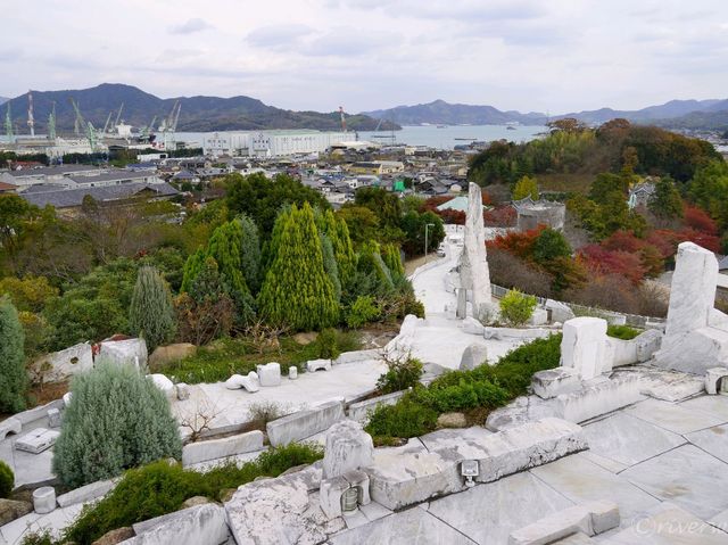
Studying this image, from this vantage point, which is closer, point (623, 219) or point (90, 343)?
point (90, 343)

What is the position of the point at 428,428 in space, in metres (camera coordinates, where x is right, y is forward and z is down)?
(0.74, 6.68, 1.79)

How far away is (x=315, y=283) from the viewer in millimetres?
14602

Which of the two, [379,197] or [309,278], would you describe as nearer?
[309,278]

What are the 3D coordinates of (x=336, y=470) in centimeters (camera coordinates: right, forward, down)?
(-23, 491, 167)

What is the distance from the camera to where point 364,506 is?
15.9 ft

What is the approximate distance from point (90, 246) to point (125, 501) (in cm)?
1745

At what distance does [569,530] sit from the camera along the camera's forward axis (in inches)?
166

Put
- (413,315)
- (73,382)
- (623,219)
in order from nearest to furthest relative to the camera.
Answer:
(73,382), (413,315), (623,219)

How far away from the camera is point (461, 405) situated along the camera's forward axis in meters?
7.15

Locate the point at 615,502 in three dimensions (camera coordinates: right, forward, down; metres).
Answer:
(2.16, 4.98, 1.97)

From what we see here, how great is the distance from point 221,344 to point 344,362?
284 centimetres

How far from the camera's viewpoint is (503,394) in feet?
23.6

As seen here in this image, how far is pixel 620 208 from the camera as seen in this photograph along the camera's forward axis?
28297mm

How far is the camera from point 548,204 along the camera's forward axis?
1148 inches

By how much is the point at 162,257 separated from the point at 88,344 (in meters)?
6.50

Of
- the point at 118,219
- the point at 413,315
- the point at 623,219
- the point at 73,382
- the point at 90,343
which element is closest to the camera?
the point at 73,382

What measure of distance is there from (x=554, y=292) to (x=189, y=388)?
45.5ft

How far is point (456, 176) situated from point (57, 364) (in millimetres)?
70154

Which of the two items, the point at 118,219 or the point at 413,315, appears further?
the point at 118,219

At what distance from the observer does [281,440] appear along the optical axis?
7.55m

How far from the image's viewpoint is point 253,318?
561 inches

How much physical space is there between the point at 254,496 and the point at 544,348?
205 inches
